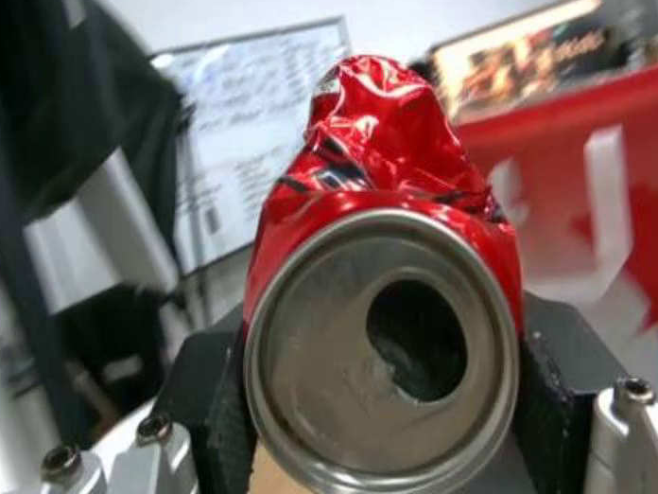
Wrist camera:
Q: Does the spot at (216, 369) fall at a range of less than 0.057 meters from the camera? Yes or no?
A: No.
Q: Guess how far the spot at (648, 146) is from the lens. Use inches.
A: 14.5 inches.
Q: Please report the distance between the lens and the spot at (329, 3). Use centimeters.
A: 326.0 centimeters.
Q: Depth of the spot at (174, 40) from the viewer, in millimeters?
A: 2641 millimeters.
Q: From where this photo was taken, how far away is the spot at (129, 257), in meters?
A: 1.240 meters.
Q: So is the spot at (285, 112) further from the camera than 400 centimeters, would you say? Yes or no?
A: No.
